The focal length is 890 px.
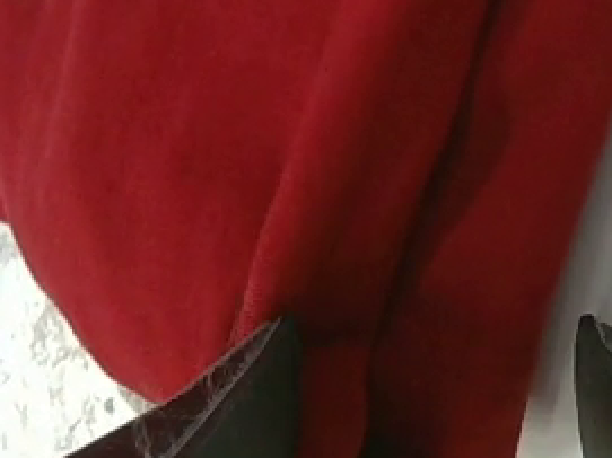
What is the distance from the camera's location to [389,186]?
152mm

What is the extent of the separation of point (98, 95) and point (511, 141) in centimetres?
10.8

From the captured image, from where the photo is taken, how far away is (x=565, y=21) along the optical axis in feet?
0.452

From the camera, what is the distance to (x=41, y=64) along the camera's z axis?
25.7 centimetres

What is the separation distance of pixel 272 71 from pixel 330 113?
3.6cm

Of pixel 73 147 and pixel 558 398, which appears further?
pixel 73 147

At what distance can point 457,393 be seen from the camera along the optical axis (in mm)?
157

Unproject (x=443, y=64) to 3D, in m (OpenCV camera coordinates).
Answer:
(0.023, -0.028, 0.147)

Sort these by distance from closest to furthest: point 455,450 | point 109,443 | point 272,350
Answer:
point 109,443 < point 272,350 < point 455,450

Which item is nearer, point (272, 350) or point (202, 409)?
point (202, 409)

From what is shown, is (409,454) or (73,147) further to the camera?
(73,147)

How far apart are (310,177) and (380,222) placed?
0.56 inches

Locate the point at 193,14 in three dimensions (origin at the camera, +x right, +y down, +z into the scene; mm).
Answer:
(-24, -46, 197)

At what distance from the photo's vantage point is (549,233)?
146 millimetres

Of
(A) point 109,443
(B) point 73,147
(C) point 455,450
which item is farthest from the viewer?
(B) point 73,147

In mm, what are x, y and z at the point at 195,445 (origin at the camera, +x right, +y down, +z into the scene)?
(-11, 23, 97)

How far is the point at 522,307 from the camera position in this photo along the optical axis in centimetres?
15.0

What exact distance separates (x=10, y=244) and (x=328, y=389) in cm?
24.2

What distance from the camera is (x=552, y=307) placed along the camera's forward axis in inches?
6.06

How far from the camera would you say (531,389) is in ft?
0.524

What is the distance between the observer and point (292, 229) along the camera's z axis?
154 mm

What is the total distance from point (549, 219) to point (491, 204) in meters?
0.010
